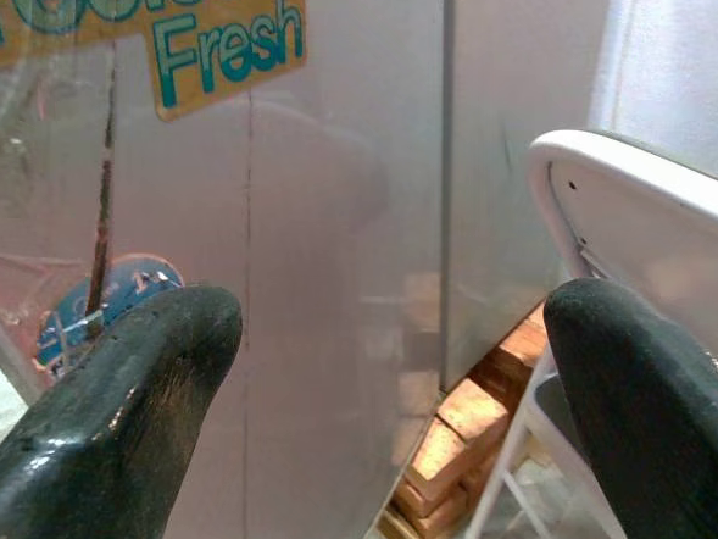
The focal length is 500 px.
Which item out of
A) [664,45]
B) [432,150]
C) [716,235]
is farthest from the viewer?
[664,45]

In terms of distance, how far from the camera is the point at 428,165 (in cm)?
54.1

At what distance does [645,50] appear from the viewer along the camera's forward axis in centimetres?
74.7

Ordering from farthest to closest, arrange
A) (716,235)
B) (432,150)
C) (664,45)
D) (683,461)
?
1. (664,45)
2. (432,150)
3. (716,235)
4. (683,461)

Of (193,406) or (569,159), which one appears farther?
(569,159)

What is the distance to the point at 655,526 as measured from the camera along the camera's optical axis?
0.232 ft

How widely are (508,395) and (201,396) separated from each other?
91.7cm

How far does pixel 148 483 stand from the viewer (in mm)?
65

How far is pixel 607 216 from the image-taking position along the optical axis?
35.9cm

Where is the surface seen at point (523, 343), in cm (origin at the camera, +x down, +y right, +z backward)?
(13.6, 30.2, -91.4)

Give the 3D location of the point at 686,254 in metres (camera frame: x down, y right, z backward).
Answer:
(-0.009, 0.189, -0.288)

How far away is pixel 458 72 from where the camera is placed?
0.513m

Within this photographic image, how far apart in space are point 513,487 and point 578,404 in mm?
722

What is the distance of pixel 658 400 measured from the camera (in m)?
0.069

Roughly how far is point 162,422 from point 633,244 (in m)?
0.362

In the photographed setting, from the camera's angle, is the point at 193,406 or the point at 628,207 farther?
the point at 628,207

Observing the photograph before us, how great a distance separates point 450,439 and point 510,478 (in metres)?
0.103

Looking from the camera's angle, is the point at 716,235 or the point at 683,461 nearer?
the point at 683,461

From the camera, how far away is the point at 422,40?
1.497ft

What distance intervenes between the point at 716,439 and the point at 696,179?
0.792ft

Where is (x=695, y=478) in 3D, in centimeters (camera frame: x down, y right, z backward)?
(2.6, 4.2, -6.3)

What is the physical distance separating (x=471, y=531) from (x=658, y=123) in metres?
0.717

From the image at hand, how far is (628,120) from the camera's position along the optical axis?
2.629 feet
